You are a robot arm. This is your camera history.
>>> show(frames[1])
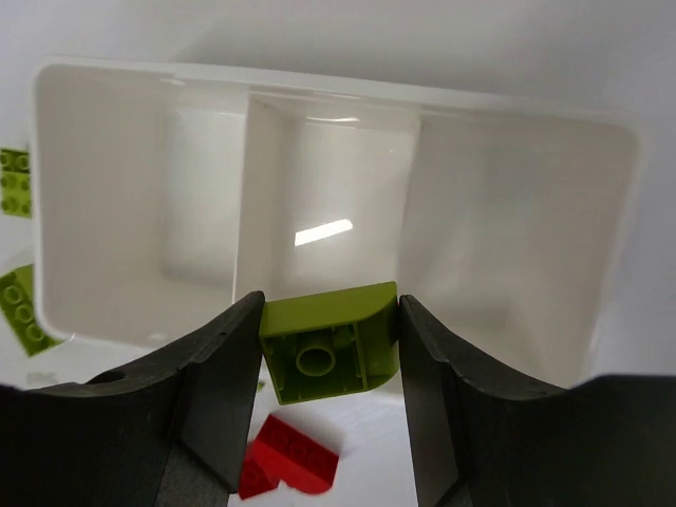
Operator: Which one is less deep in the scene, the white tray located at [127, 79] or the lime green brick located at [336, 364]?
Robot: the lime green brick
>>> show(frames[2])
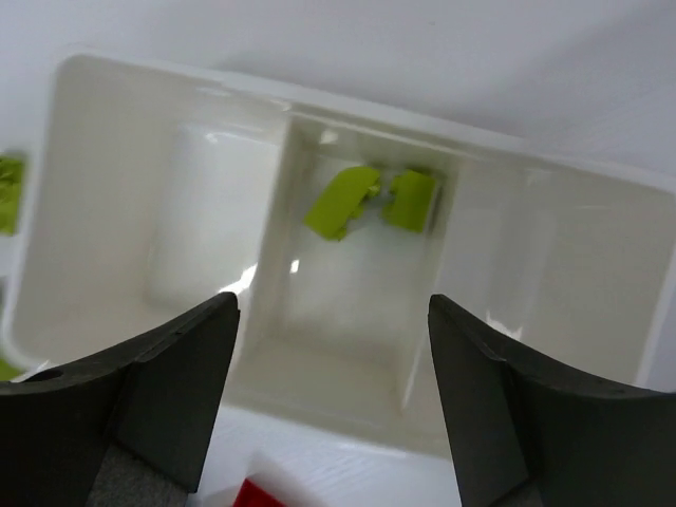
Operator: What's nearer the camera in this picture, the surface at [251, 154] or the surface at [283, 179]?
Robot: the surface at [283, 179]
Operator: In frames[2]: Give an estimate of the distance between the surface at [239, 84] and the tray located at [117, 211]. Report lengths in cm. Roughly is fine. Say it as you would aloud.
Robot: eleven centimetres
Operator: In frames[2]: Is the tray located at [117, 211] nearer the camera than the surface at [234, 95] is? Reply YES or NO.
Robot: NO
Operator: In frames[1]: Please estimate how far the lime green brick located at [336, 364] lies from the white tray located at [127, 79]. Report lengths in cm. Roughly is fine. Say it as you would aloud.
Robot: nineteen centimetres
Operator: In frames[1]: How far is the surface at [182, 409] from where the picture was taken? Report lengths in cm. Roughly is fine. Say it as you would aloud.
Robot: seven centimetres
